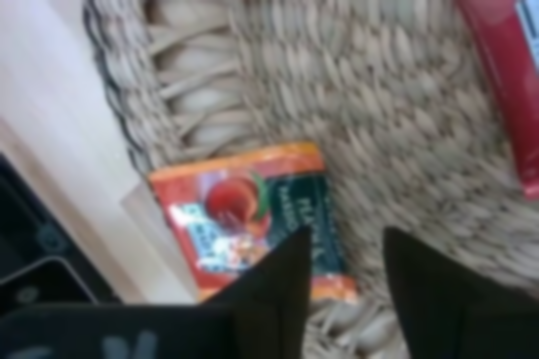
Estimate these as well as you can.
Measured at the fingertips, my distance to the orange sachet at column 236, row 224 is 45 mm.
